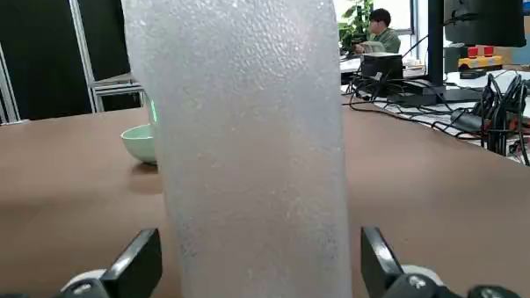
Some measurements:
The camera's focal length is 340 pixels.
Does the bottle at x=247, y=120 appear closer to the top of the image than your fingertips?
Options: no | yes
yes
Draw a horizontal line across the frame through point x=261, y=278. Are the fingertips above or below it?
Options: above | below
above
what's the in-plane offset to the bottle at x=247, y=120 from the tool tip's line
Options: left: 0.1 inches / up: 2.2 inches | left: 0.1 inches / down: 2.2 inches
left: 0.1 inches / up: 2.2 inches
